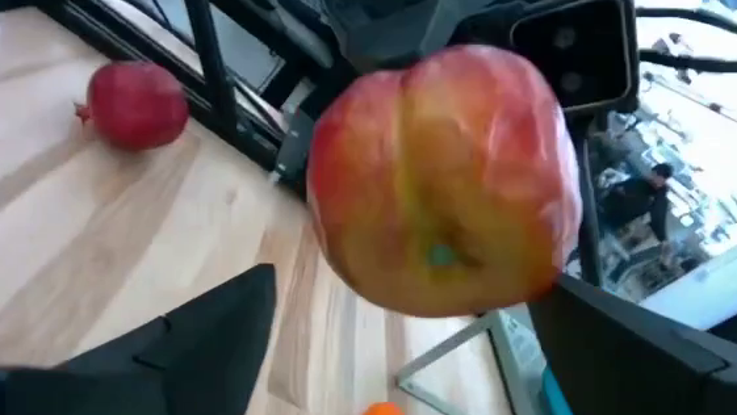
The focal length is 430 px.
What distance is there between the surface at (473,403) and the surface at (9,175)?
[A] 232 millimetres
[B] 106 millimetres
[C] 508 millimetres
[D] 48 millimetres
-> C
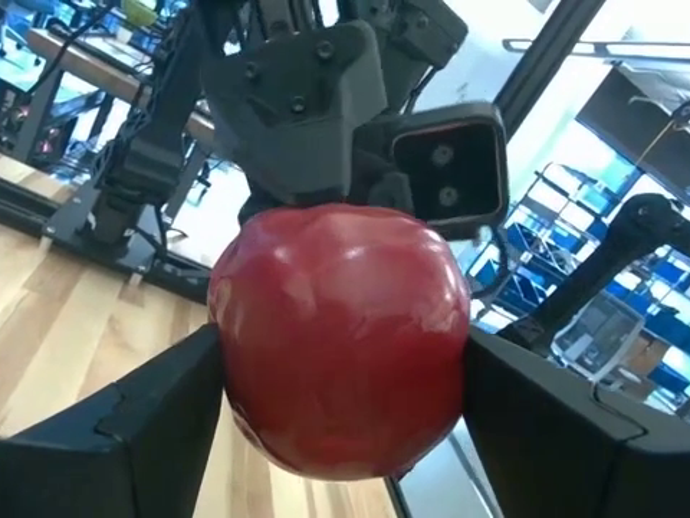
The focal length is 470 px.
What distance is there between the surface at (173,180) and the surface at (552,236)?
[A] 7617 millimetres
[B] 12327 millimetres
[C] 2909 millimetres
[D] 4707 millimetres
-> D
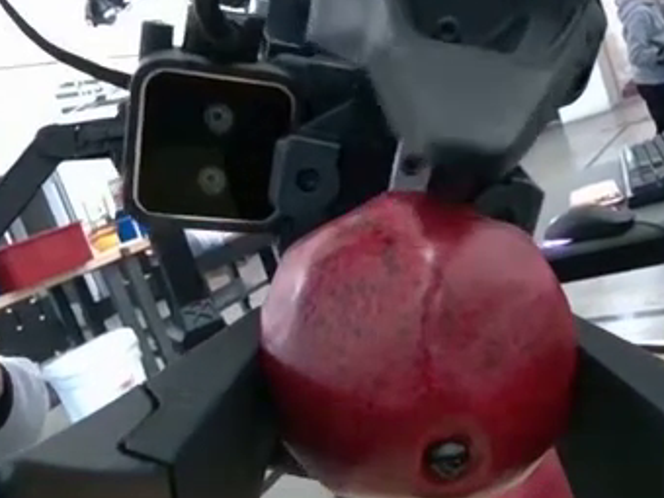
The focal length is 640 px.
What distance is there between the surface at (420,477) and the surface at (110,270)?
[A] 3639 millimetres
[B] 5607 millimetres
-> A
